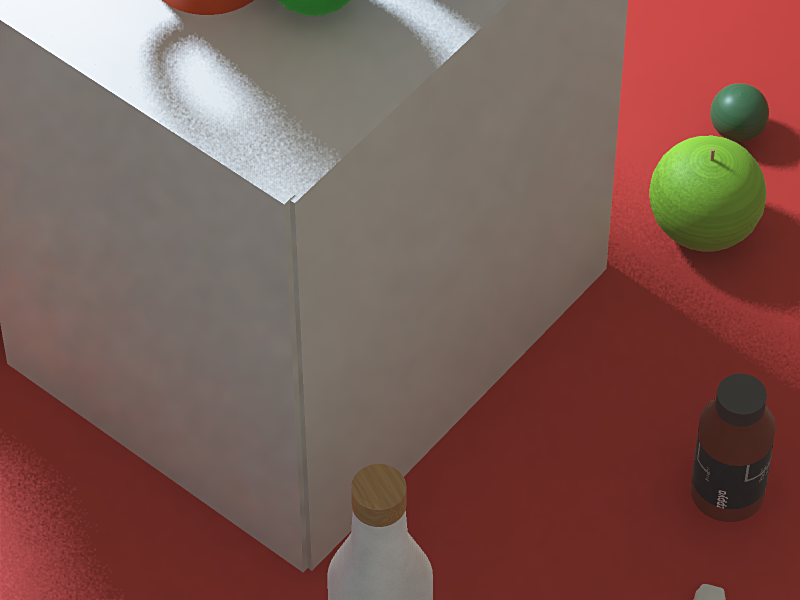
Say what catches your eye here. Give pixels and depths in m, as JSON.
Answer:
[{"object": "ball", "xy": [739, 112], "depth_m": 2.151}]

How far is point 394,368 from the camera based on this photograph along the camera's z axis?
191.3cm

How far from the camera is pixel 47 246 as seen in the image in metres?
1.913

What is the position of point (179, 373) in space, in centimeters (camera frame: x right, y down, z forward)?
(-13.1, 4.4, 190.6)

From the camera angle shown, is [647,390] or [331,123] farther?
[647,390]

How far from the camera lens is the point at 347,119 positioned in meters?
1.718

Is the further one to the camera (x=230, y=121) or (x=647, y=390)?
(x=647, y=390)

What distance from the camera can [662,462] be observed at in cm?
202.5

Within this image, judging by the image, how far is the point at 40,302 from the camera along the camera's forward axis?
197.3 cm

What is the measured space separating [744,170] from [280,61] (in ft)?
1.471

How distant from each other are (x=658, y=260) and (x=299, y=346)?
406 millimetres

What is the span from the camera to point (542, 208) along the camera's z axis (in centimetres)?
196.9

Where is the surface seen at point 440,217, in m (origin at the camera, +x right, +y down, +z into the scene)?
(0.023, -0.048, 1.849)

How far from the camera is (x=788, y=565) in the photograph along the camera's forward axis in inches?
77.90

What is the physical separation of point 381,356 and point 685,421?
0.828 feet

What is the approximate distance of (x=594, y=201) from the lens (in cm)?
203.4

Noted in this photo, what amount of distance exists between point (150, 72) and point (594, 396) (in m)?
0.451

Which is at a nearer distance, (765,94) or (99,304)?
(99,304)
